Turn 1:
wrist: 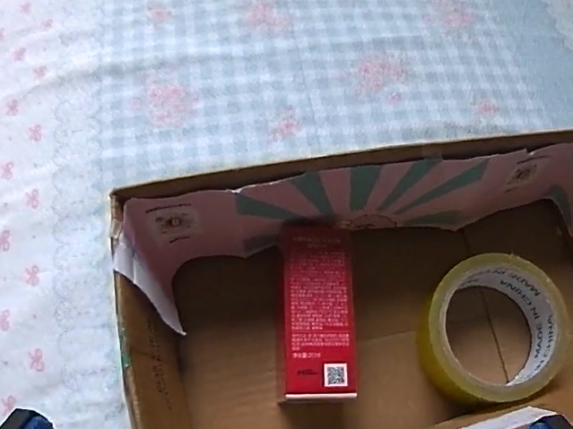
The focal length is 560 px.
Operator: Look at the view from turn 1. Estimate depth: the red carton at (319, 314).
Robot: 321 millimeters
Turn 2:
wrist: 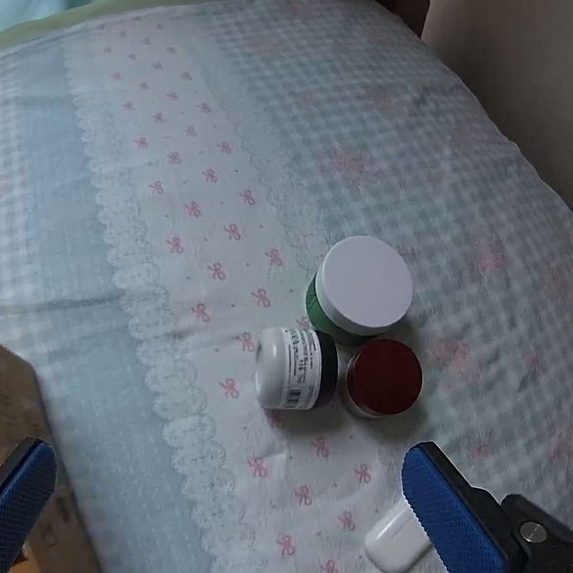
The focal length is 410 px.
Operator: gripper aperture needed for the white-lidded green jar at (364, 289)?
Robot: 69 millimeters
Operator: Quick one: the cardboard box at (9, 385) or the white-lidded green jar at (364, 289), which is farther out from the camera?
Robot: the white-lidded green jar
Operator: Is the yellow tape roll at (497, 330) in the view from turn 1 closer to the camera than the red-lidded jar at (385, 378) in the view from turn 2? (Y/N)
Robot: N
